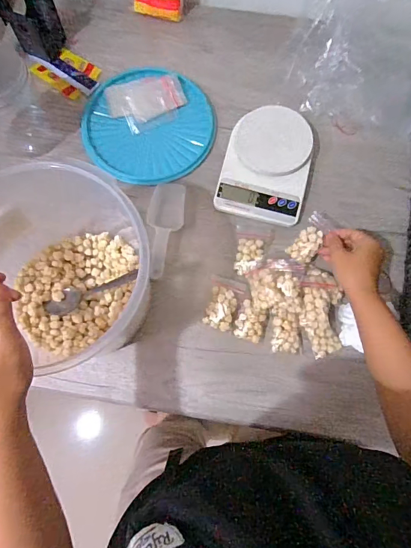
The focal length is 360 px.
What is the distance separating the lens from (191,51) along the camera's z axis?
25.02 inches

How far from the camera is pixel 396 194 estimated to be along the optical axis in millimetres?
567

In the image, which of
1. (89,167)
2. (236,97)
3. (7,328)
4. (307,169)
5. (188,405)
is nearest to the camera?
(7,328)

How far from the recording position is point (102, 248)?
1.702ft

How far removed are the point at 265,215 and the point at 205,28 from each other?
377mm

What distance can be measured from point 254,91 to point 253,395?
482 mm

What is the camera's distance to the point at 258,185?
21.59 inches

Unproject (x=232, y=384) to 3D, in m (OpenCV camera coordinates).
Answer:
(0.038, 0.155, 0.509)

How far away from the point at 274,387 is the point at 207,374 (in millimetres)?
95

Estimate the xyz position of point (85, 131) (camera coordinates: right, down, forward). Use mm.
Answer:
(-195, -230, 586)

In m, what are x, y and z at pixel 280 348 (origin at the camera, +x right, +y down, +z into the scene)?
(0.102, 0.102, 0.497)

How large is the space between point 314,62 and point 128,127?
1.022 ft

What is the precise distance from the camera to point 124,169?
0.563 metres

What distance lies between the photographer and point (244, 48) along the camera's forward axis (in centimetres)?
63.1

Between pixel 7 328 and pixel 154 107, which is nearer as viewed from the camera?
pixel 7 328

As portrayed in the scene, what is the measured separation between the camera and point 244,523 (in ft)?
1.221

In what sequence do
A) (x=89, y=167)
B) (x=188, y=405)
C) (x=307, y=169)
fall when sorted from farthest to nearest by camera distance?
(x=307, y=169) → (x=188, y=405) → (x=89, y=167)

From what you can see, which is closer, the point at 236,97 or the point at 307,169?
the point at 307,169

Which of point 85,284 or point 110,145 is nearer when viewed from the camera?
point 85,284

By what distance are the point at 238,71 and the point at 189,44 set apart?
104 millimetres

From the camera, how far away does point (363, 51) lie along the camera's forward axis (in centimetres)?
56.9

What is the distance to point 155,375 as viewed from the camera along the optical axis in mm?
506

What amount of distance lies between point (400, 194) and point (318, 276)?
0.646 ft
